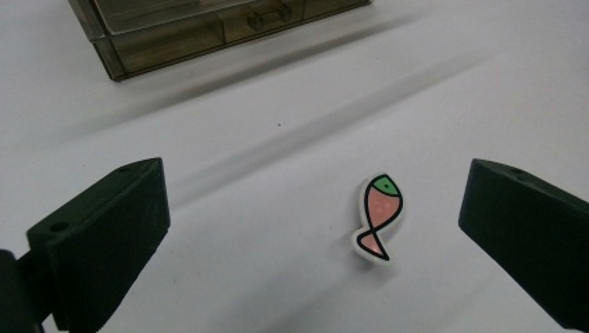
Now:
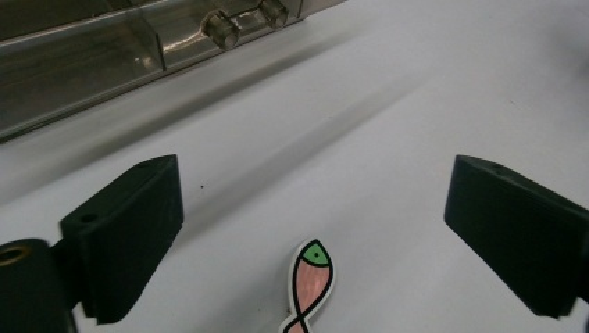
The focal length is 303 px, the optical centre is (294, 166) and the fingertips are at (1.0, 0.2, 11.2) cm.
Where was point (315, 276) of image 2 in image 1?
[386, 202]
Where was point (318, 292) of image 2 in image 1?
[389, 214]
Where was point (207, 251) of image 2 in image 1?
[283, 174]
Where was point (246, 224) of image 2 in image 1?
[319, 156]
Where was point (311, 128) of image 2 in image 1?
[379, 87]
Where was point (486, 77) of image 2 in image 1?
[561, 55]
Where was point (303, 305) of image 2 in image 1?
[375, 222]
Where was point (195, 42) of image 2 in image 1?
out of view
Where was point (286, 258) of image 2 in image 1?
[357, 185]
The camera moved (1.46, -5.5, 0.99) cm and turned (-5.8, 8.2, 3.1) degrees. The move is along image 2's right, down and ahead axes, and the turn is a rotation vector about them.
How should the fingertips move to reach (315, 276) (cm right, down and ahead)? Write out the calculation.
Match in image 1: (386, 202)
Lens distortion: small
With the camera's turn undone = (386, 202) rotated by (5.8, -8.2, -3.1) degrees = (341, 167)
Parallax in y = 167 - 276 = -109 px
Pixels from centre = 167 - 166 = 1 px
Depth = (focal length × move down - pixels from centre × move ahead) / parallax = (303 × (-5.5) - 1 × 0.99) / (-109) = (-1666.5 - 0.99) / (-109) = -1667.49 / (-109) = 15.3 cm
Right of the camera = (x - centre x) × depth / focal length = (315 - 294) × 15.3 / 303 = 1.1 cm
Down from the camera = (y - centre y) × depth / focal length = (276 - 166) × 15.3 / 303 = 5.6 cm
From the fingertips = (right, down, depth) - fingertips = (1.1, 5.6, 15.3) - (1.0, 0.2, 11.2) = (0.1, 5.4, 4.1) cm
Would the fingertips close on that exact spot? no
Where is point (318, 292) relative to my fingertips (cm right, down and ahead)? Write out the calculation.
Match in image 1: (389, 214)
Lens distortion: small
With the camera's turn undone = (389, 214) rotated by (5.8, -8.2, -3.1) degrees = (344, 178)
Parallax in y = 178 - 292 = -114 px
Pixels from centre = 178 - 166 = 12 px
Depth = (focal length × move down - pixels from centre × move ahead) / parallax = (303 × (-5.5) - 12 × 0.99) / (-114) = (-1666.5 - 11.88) / (-114) = -1678.38 / (-114) = 14.7 cm
Right of the camera = (x - centre x) × depth / focal length = (318 - 294) × 14.7 / 303 = 1.2 cm
Down from the camera = (y - centre y) × depth / focal length = (292 - 166) × 14.7 / 303 = 6.1 cm
From the fingertips = (right, down, depth) - fingertips = (1.2, 6.1, 14.7) - (1.0, 0.2, 11.2) = (0.2, 5.9, 3.5) cm
Would the fingertips close on that exact spot? no
